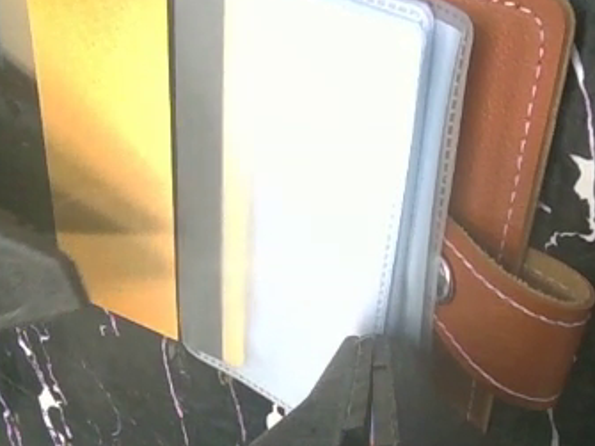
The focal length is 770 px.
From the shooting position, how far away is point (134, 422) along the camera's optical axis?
0.818 feet

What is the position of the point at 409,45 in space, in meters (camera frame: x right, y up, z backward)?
(0.017, 0.027, -0.118)

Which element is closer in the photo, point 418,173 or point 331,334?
point 418,173

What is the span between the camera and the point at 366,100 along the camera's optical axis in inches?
4.99

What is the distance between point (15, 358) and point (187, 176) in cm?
17.2

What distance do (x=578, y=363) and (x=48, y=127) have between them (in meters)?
0.123

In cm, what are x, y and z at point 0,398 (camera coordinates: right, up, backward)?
(-12.0, -7.2, -32.6)

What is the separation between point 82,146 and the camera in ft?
0.573

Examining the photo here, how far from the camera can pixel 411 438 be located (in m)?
0.090

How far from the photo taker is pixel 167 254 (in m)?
0.175

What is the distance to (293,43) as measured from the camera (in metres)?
0.133

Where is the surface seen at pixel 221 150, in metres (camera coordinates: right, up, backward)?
(-0.014, 0.014, -0.153)

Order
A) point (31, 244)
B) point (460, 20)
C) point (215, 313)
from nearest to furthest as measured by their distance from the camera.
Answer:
point (460, 20), point (31, 244), point (215, 313)

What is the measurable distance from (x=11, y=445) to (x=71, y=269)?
218mm

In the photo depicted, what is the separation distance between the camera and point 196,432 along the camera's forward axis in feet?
0.737

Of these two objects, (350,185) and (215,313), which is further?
(215,313)

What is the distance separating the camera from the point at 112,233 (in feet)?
0.593

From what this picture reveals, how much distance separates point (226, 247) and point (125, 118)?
3.4 centimetres

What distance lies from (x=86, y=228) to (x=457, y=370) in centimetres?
9.4

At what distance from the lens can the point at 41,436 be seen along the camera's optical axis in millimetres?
310

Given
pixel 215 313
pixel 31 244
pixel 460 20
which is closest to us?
pixel 460 20

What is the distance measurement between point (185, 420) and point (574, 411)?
0.128 meters
